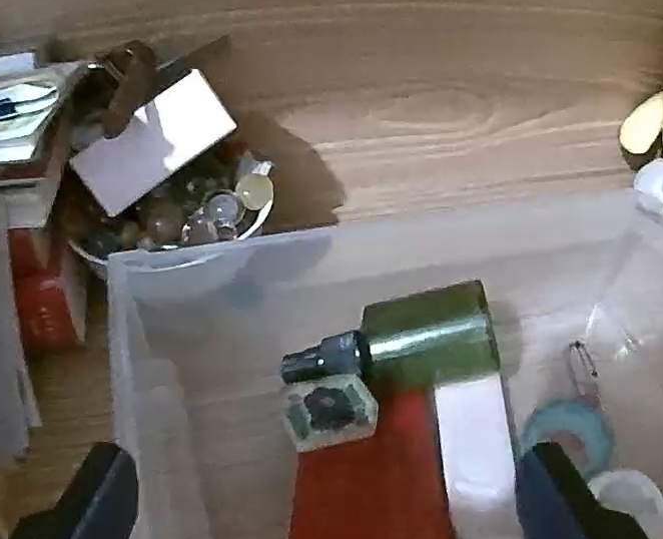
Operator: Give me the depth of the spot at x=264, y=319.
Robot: The spot at x=264, y=319 sits about 26.4 cm away.
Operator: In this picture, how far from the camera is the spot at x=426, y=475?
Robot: It's 22.1 cm away.
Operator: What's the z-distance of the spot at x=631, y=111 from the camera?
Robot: Its depth is about 42.2 cm.
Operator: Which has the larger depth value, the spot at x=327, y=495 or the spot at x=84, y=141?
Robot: That would be the spot at x=84, y=141.
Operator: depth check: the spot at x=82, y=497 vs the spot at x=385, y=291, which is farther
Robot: The spot at x=385, y=291 lies farther out.
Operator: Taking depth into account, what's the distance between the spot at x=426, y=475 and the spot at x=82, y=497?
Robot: They're about 15.7 cm apart.
